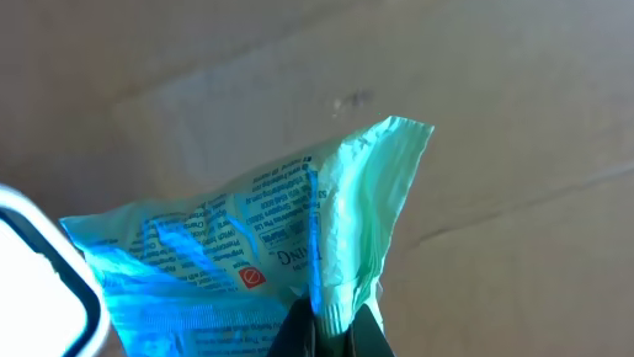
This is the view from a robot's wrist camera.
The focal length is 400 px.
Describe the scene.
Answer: A crinkled, blue-green plastic packet with printed text and a small red symbol is seen close up at the gripper. Behind it is a blurry brownish surface with a few faint lines. A white rounded object with a dark band is partly in view at the left edge.
the depth at the blue-green packet at (219, 266)? No need to be exact.
Answer: 0.11m
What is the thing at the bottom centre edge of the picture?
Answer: Dark gripper fingers
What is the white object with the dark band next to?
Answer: It is next to the crinkled plastic packet with printed text.
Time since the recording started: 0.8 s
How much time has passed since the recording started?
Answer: 0.8 s have passed since the recording started.
how about pixel (251, 54), is it farther than 0.1m from the camera
Yes or no?
Answer: yes
